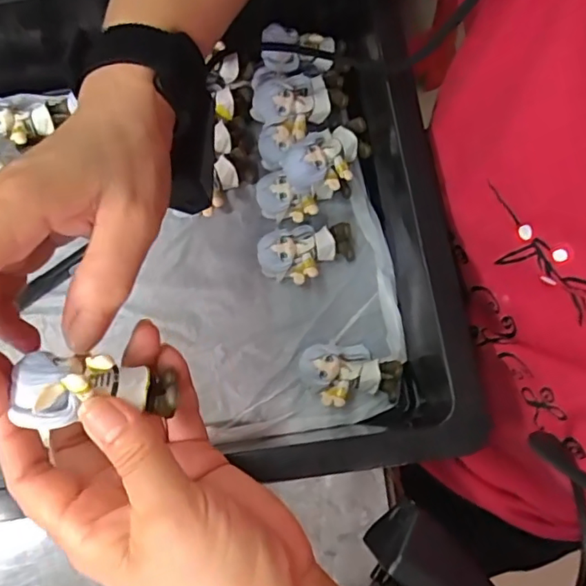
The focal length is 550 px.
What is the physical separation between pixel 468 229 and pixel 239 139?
0.176 metres

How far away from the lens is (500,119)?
259mm

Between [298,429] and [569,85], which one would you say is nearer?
[569,85]

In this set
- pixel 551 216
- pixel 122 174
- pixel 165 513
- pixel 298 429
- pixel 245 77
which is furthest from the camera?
pixel 245 77

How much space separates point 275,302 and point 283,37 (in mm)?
176

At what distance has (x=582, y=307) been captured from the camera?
0.254 m

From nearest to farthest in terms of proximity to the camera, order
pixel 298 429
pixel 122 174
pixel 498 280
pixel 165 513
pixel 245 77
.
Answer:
1. pixel 165 513
2. pixel 122 174
3. pixel 498 280
4. pixel 298 429
5. pixel 245 77

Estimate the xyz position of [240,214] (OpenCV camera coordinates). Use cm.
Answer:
(-3.6, -5.5, 38.1)

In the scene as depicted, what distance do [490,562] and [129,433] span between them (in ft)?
1.493

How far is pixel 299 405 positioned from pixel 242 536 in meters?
0.170

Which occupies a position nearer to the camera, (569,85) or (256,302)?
(569,85)

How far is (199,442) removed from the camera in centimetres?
24.0

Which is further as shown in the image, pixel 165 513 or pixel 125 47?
pixel 125 47

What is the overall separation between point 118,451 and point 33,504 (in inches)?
1.49

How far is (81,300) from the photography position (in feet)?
0.679

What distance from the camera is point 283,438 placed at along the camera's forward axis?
1.121 ft

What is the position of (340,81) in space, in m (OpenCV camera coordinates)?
(0.032, -0.145, 0.375)

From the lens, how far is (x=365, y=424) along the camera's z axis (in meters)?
0.346

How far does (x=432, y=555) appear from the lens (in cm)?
22.8

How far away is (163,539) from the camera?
0.180 metres

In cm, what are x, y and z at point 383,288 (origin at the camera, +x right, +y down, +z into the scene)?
(5.7, -0.3, 34.3)

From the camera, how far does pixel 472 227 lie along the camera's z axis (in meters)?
0.290

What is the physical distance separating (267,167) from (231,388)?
0.504ft
